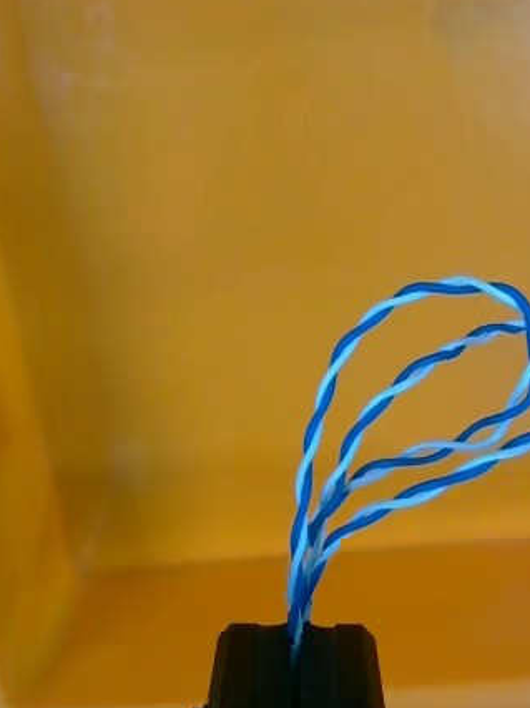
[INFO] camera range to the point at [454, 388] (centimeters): 25
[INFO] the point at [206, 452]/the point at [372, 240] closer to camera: point at [372, 240]
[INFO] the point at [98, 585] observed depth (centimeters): 28
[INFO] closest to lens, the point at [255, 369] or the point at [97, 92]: point at [97, 92]
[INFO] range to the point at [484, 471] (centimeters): 26
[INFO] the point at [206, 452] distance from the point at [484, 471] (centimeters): 11
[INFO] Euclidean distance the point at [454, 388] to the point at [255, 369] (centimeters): 8
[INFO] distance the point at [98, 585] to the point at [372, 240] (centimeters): 18
